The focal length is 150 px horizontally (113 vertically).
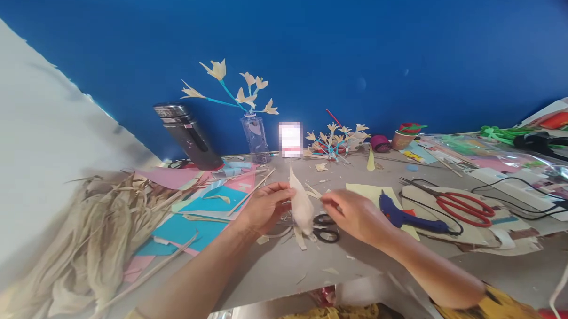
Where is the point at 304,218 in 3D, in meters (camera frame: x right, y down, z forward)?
(0.037, 0.144, 0.267)

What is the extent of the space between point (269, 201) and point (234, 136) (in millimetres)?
375

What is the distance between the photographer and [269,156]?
55.4 centimetres

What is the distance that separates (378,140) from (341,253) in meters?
0.516

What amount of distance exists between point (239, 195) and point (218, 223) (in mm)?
96

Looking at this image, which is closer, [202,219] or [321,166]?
[202,219]

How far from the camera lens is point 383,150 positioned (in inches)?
21.67

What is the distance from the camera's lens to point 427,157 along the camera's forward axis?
516mm

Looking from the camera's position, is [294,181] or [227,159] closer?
[294,181]

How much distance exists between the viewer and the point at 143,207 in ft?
1.133

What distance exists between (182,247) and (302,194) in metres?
0.268

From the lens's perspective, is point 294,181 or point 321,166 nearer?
point 294,181

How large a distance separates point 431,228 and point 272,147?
1.546 feet

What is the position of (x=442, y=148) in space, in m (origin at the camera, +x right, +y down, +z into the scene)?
(0.637, -0.057, 0.552)

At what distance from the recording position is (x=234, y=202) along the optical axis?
387 mm

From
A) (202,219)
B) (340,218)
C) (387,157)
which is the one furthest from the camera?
(387,157)

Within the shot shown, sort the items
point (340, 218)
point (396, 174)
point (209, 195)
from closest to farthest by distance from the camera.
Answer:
point (340, 218)
point (209, 195)
point (396, 174)

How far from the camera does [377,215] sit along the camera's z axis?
21.7 cm

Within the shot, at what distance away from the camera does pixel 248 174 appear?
1.579ft

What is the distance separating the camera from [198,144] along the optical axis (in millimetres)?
431

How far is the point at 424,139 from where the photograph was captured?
2.035 ft

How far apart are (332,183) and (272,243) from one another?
252 millimetres

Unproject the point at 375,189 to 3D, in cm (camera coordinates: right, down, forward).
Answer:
(25.2, 11.2, 38.9)
